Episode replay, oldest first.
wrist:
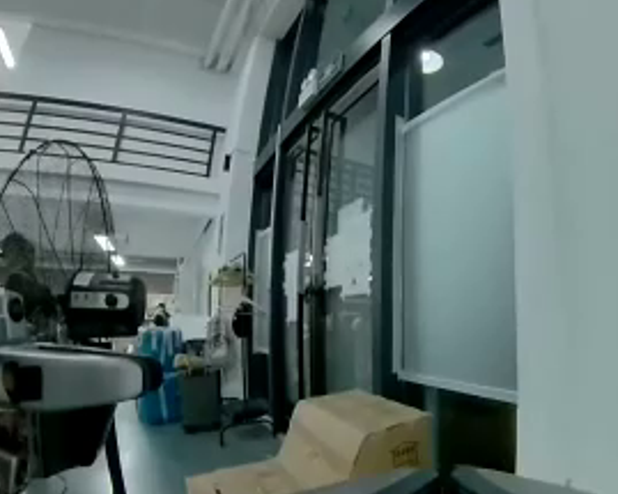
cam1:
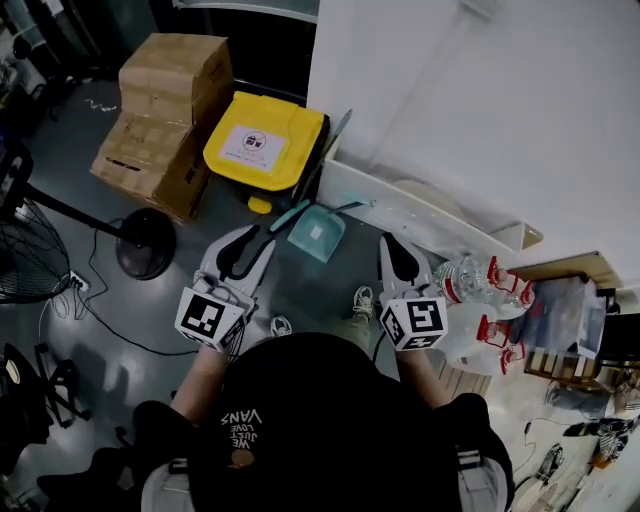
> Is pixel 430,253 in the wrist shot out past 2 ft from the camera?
yes
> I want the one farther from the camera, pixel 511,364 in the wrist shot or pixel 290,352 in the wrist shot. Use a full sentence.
Of pixel 511,364 in the wrist shot and pixel 290,352 in the wrist shot, the one farther from the camera is pixel 290,352 in the wrist shot.
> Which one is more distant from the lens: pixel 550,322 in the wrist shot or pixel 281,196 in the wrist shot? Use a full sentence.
Between pixel 550,322 in the wrist shot and pixel 281,196 in the wrist shot, the greater distance from the camera belongs to pixel 281,196 in the wrist shot.
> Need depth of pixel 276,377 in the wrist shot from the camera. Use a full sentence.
The estimated depth of pixel 276,377 in the wrist shot from the camera is 10.1 ft.
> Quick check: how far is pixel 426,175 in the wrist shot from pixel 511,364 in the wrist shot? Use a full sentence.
The actual distance between pixel 426,175 in the wrist shot and pixel 511,364 in the wrist shot is close to 3.0 ft.
